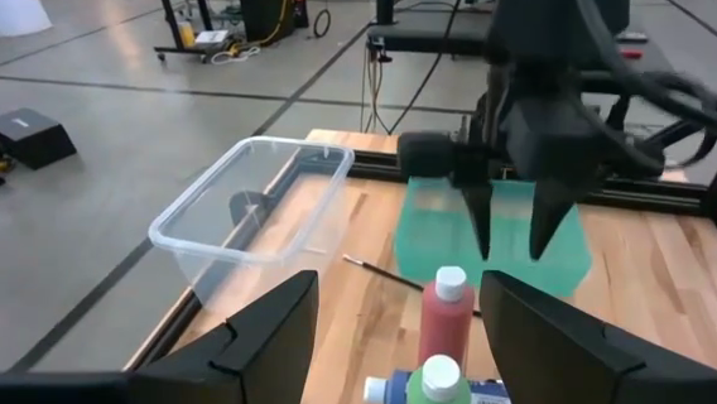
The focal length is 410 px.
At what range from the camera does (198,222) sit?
21.51 inches

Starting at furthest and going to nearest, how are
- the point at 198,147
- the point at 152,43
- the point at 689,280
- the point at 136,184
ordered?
the point at 152,43 > the point at 198,147 > the point at 136,184 > the point at 689,280

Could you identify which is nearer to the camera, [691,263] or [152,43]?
[691,263]

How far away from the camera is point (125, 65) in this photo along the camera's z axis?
4.264 metres

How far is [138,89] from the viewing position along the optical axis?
369.8 cm

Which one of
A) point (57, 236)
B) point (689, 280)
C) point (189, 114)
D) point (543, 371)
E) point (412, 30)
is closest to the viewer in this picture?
point (543, 371)

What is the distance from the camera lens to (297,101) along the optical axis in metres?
3.295

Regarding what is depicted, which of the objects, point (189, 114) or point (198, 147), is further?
point (189, 114)

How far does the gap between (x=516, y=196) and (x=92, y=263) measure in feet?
6.548

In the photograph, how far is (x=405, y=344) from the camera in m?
0.500

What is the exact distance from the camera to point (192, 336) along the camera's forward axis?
528 millimetres

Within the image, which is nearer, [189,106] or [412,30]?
[412,30]

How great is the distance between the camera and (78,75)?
4063 mm

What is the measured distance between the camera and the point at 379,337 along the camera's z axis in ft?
1.670

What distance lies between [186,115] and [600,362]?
349.8 centimetres

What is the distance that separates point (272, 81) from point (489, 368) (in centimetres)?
358.2

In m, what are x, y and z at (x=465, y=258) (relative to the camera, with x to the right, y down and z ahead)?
(0.142, 0.075, 0.540)

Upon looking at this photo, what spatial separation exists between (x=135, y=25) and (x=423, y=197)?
5.889 meters

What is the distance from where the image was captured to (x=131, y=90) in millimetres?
3674

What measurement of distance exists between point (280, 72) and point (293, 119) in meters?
1.028

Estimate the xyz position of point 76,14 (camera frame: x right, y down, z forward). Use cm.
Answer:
(-369.0, -245.0, 542.6)

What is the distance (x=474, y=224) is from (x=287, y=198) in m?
0.487

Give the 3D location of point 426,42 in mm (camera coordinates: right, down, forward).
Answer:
(183, -433, 1118)
